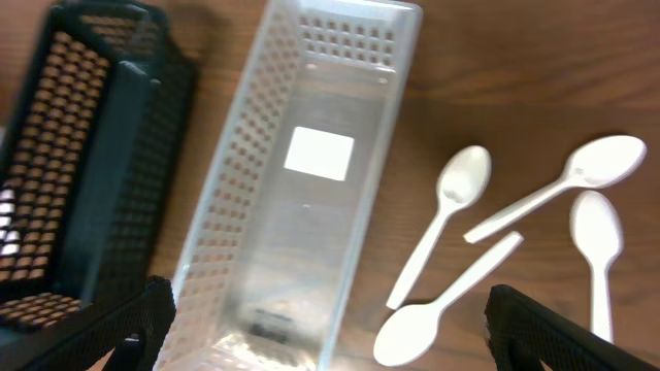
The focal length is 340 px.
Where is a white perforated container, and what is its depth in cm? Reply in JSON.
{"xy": [271, 253], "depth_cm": 32.9}
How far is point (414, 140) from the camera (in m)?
0.33
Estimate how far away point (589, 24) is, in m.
0.33
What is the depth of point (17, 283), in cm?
32.3
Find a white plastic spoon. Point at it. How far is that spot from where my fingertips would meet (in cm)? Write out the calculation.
Where the fingertips would meet: pixel (326, 306), depth ≈ 9.5 cm
White plastic spoon: pixel (464, 178), depth ≈ 30.9 cm
Ahead = object depth − fingertip depth = 30.9 − 9.5 = 21.4 cm
Right of the fingertips ≈ 12.8 cm
Down from the fingertips ≈ -4.0 cm
Distance = √(ahead² + right² + down²) = √(21.4² + 12.8² + (-4.0)²) = 25.3 cm
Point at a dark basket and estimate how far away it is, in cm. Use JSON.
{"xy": [95, 132], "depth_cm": 37.4}
